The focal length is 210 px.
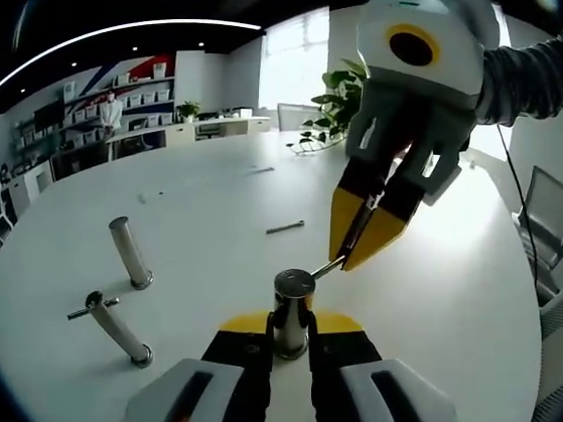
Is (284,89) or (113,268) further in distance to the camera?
(284,89)

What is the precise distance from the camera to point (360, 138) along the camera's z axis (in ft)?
0.414

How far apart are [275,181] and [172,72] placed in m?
5.491

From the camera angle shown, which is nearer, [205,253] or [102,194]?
[205,253]

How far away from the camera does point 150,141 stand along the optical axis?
3.660 m

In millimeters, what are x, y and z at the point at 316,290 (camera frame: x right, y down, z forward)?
(30, 68, 172)

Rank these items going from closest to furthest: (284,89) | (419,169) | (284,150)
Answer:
1. (419,169)
2. (284,150)
3. (284,89)

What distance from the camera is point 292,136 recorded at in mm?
1029

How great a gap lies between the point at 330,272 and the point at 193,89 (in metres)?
5.588

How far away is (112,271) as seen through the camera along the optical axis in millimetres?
168

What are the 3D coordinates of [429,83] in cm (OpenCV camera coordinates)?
(8.1, -7.1, 8.1)

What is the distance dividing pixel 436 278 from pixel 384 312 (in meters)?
0.088

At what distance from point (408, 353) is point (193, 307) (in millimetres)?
169

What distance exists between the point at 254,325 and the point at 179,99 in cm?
549.9

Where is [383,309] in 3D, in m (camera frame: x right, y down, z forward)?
(0.085, 0.082, 0.150)

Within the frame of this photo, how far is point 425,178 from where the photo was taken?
0.324ft

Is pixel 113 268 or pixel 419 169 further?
pixel 113 268

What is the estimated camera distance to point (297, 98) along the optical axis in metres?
3.281

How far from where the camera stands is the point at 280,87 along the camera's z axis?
3514 millimetres

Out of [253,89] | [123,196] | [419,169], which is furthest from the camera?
[253,89]

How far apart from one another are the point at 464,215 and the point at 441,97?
37.5cm

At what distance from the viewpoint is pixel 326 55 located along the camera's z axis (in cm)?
257.8

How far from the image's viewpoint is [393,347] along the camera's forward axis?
116mm
